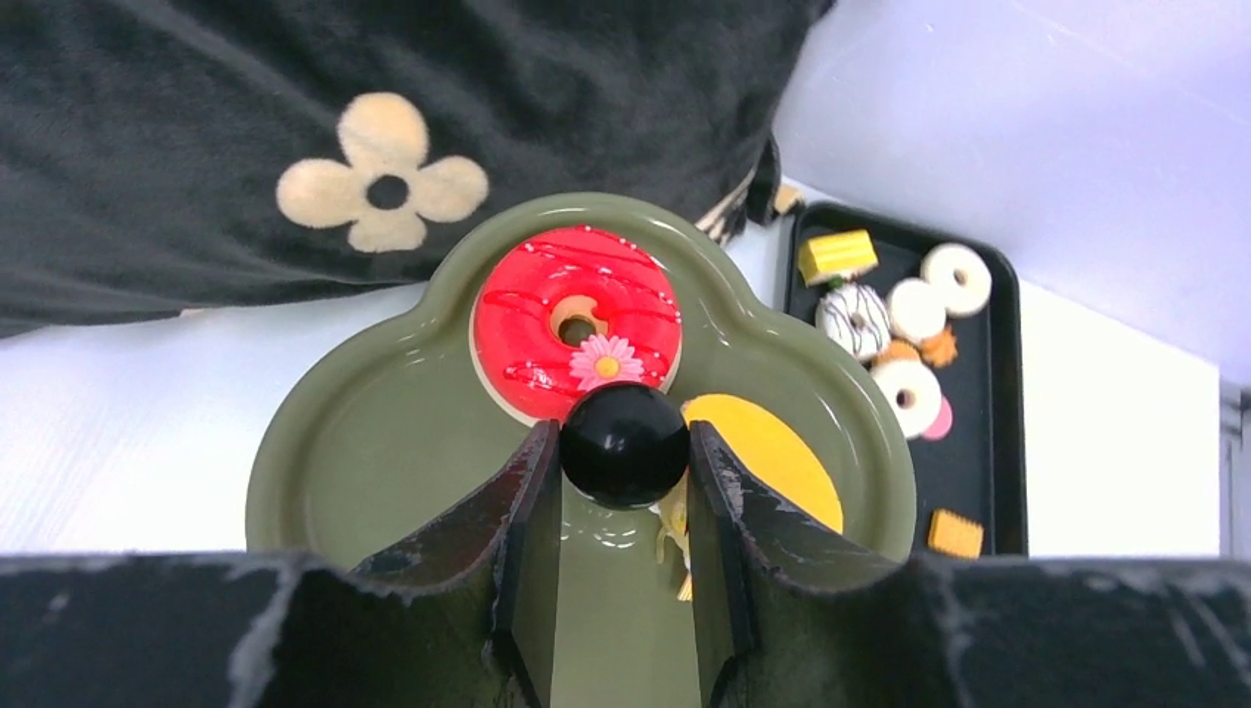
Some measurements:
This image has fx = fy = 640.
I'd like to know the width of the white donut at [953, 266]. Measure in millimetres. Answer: 70
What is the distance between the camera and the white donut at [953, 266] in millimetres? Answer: 596
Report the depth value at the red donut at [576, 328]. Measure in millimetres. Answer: 203
